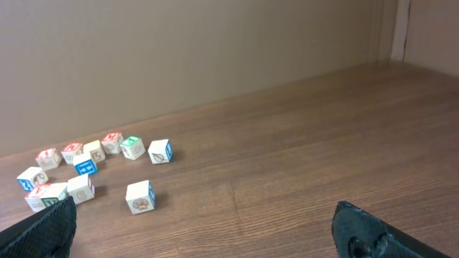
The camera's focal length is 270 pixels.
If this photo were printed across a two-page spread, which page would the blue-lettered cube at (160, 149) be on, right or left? Left
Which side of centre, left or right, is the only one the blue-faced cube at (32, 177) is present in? Left
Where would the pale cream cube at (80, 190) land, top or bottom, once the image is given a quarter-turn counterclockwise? Bottom
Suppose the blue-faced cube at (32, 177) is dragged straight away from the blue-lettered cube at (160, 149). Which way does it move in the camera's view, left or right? Left
